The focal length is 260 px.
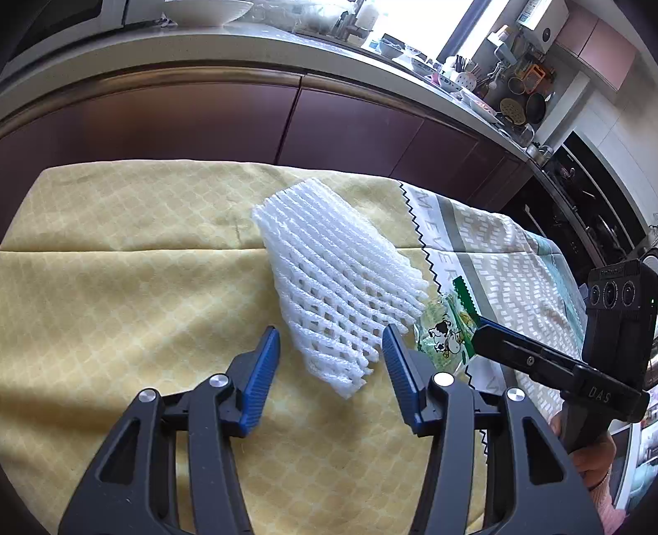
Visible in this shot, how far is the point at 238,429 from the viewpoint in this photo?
0.204 ft

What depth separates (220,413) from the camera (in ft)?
0.21

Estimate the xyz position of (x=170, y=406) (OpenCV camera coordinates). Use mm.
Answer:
(-55, 48, 66)

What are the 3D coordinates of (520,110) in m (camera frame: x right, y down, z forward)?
(1.351, -1.110, 1.159)

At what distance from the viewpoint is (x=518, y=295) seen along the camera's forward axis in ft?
0.80

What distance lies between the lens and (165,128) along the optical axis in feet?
0.90

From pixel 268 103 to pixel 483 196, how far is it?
4.153 ft

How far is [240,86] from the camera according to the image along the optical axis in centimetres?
28.6

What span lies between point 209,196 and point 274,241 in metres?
0.07

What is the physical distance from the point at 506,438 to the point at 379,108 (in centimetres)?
53.3

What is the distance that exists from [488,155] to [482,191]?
321 millimetres

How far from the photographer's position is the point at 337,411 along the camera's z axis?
112 mm

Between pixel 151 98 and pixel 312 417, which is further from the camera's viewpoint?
pixel 151 98

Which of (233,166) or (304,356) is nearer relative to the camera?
(304,356)

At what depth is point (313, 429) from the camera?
10.3 centimetres

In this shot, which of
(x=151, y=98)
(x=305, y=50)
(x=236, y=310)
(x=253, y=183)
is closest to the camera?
(x=236, y=310)

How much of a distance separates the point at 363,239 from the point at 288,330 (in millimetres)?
66

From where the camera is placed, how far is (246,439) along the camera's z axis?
0.09m

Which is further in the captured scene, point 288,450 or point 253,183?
point 253,183

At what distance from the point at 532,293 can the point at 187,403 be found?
1.239 feet

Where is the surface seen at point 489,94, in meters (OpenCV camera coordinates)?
(1.034, -1.117, 1.116)

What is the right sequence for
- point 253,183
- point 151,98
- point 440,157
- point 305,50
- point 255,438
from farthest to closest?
1. point 440,157
2. point 305,50
3. point 151,98
4. point 253,183
5. point 255,438

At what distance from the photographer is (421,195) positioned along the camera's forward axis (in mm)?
239
